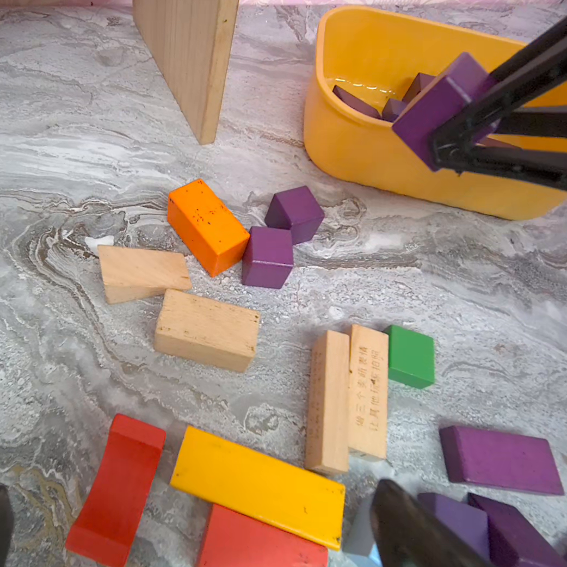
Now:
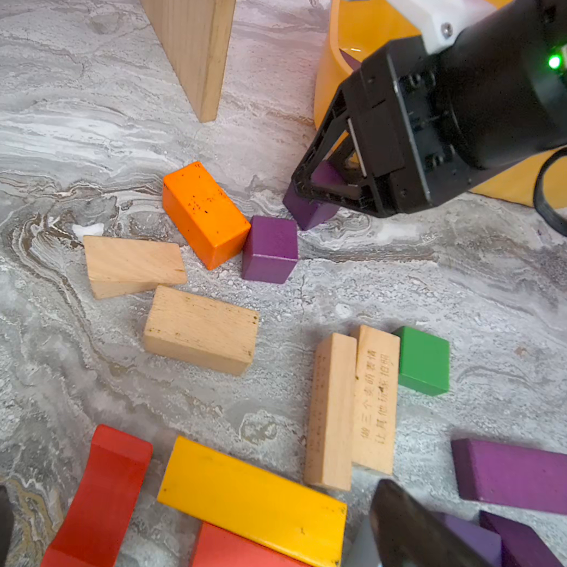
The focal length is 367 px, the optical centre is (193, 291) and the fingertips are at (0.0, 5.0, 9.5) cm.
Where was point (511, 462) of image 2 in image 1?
[494, 447]
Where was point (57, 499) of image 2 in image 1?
[76, 487]
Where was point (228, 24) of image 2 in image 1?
[226, 57]
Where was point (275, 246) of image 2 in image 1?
[273, 253]
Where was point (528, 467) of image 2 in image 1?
[509, 450]
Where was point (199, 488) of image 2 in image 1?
[209, 473]
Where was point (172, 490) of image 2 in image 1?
[184, 475]
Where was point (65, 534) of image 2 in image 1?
[87, 514]
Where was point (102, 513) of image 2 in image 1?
[121, 495]
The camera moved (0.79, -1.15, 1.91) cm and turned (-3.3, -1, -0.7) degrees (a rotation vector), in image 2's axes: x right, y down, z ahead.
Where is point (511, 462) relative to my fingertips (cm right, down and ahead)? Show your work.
In image 1: (494, 447)
Lens distortion: small
Corrected for the turn = (494, 447) rotated by (3.3, 1, 0.7) degrees = (496, 428)
Parallax in y = 428 - 462 = -34 px
Pixels from centre = 428 - 291 = 137 px
Depth = (focal length × move down - pixels from centre × move ahead) / parallax = (367 × (-1.15) - 137 × 1.91) / (-34) = (-422.05 - 261.67) / (-34) = -683.72 / (-34) = 20.1 cm
Right of the camera ≈ 17.5 cm
Down from the camera ≈ 8.8 cm
From the fingertips = (right, down, depth) - fingertips = (17.5, 8.8, 20.1) - (0.0, 5.0, 9.5) = (17.5, 3.8, 10.6) cm
Between the fingers? no
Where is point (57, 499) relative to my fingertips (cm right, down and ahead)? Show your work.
In image 1: (76, 487)
Lens distortion: small
Corrected for the turn = (76, 487) rotated by (3.3, 1, 0.7) degrees = (84, 458)
Parallax in y = 458 - 499 = -41 px
Pixels from centre = 458 - 291 = 167 px
Depth = (focal length × move down - pixels from centre × move ahead) / parallax = (367 × (-1.15) - 167 × 1.91) / (-41) = (-422.05 - 318.97) / (-41) = -741.02 / (-41) = 18.1 cm
Right of the camera ≈ -6.7 cm
Down from the camera ≈ 9.6 cm
From the fingertips = (right, down, depth) - fingertips = (-6.7, 9.6, 18.1) - (0.0, 5.0, 9.5) = (-6.7, 4.6, 8.6) cm
Between the fingers? no
